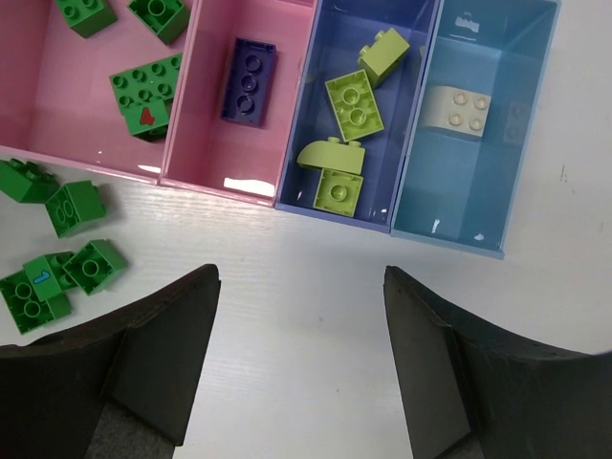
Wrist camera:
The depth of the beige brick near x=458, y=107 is 28.2 centimetres.
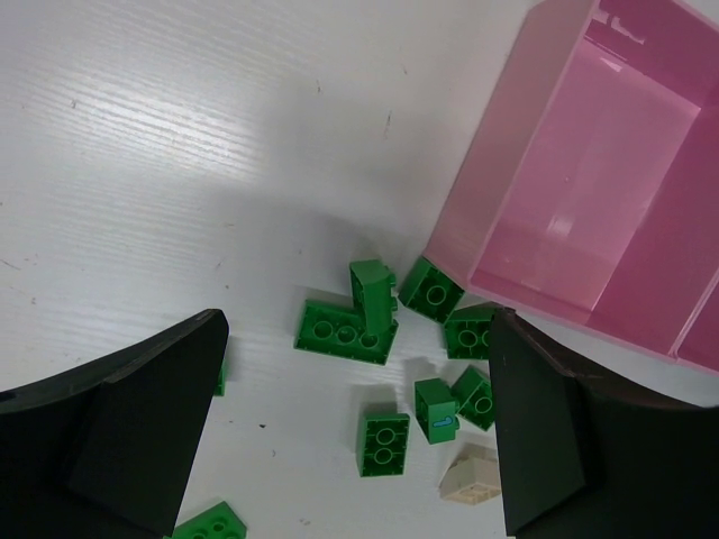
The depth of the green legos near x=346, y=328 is 28.9 centimetres.
